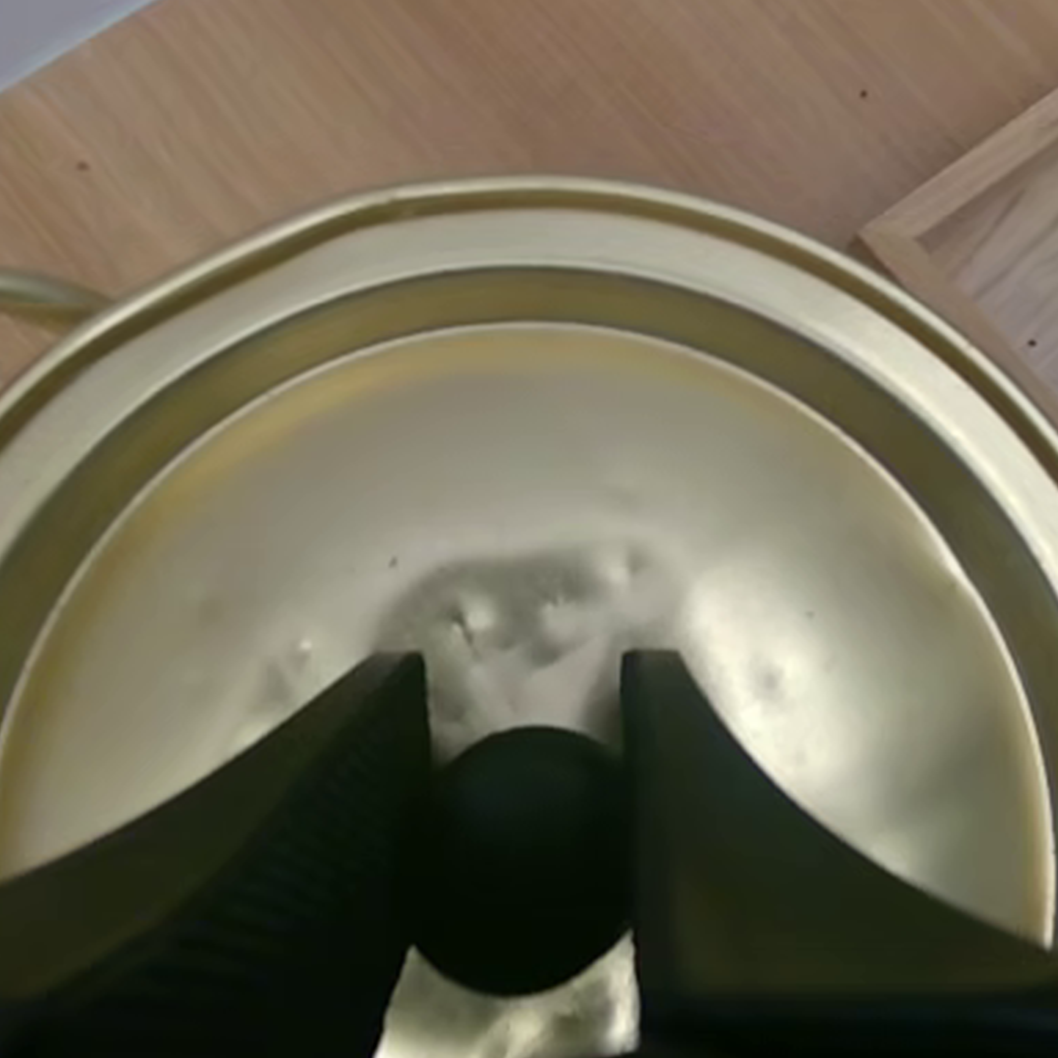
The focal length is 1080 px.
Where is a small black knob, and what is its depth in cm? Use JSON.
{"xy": [524, 841], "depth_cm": 11.5}
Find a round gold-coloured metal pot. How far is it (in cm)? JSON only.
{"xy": [505, 428], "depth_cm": 14.5}
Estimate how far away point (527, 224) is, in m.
0.143
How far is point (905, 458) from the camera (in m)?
0.144
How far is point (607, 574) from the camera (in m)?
0.141
